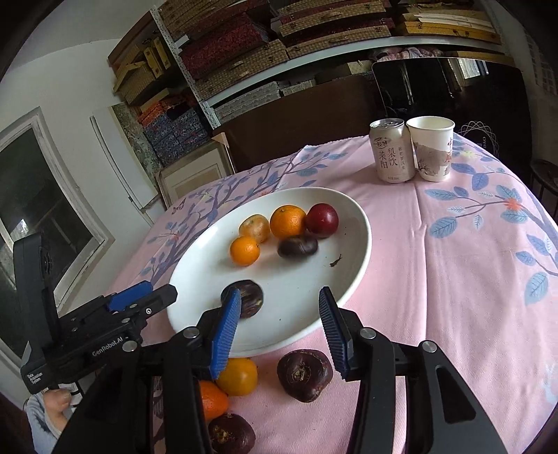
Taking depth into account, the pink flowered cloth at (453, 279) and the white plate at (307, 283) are 14.5 cm apart.
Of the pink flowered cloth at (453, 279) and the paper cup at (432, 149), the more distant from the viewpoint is the paper cup.
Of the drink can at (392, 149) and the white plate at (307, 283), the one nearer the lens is the white plate.
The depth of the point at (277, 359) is 16.8 cm.
